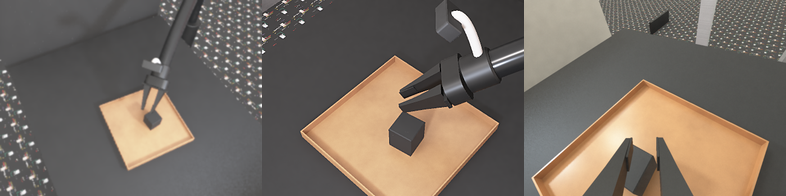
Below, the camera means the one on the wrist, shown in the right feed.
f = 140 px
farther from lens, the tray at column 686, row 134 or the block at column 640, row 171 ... The tray.
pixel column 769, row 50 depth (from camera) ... 179.0 centimetres.
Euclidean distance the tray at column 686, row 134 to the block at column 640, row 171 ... 11.0 centimetres.
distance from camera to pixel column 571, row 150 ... 23.9 centimetres.
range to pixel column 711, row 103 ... 27.8 centimetres.
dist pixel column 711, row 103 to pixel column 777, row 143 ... 11.9 centimetres.
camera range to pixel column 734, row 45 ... 195.5 centimetres.
